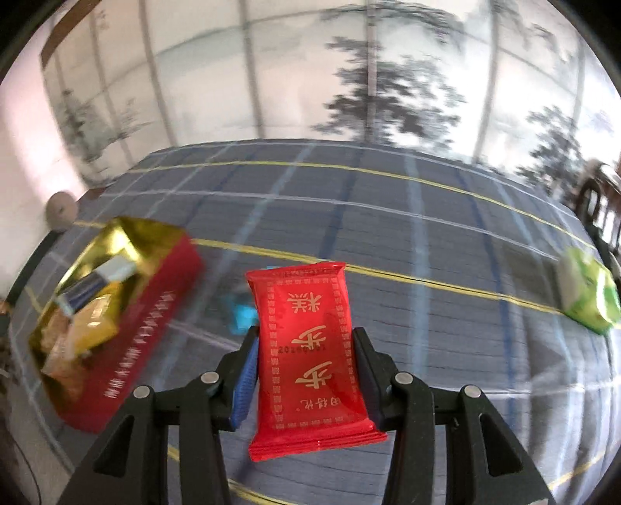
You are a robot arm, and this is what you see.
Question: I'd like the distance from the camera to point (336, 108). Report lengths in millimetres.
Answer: 771 millimetres

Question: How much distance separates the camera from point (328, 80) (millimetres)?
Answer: 686 millimetres

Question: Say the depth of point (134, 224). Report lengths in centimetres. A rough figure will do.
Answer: 25 centimetres

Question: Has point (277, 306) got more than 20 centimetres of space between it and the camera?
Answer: no

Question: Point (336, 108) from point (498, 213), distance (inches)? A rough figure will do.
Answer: 29 inches

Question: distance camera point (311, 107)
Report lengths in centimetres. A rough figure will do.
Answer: 80 centimetres

